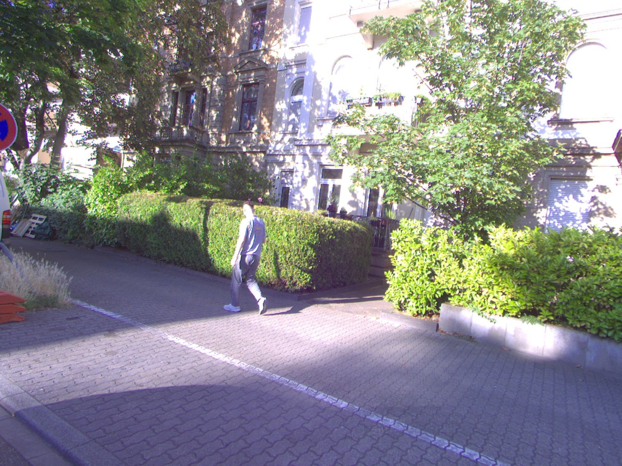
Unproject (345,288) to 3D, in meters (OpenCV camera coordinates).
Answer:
(0.84, 1.30, 9.24)

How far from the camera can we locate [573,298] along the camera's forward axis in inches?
201

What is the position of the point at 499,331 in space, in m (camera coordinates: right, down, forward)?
(2.87, 1.45, 5.67)

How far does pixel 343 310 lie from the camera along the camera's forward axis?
286 inches

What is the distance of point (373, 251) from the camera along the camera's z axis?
1110 centimetres

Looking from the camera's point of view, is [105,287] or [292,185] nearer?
[105,287]

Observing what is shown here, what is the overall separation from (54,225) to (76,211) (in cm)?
144

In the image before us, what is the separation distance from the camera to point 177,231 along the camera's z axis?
9.35 metres

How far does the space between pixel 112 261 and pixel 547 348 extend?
9.94 metres

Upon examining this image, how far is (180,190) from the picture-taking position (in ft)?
40.6

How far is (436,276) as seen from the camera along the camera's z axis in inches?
265

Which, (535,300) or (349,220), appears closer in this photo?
(535,300)

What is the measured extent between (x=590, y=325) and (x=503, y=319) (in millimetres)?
1094

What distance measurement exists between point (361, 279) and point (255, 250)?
14.8 feet

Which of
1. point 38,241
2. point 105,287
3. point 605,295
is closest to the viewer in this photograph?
point 605,295

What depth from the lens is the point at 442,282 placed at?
20.4ft

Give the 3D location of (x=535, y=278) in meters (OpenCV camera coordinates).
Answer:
(3.19, 0.62, 5.29)

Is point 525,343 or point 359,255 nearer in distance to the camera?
point 525,343

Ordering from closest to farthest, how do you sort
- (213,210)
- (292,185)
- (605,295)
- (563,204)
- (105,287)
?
(605,295), (105,287), (213,210), (563,204), (292,185)

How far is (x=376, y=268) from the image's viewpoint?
11235 millimetres

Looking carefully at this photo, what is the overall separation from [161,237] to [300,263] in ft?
13.6

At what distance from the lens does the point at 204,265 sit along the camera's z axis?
9046 millimetres

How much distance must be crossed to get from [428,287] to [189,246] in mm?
5658
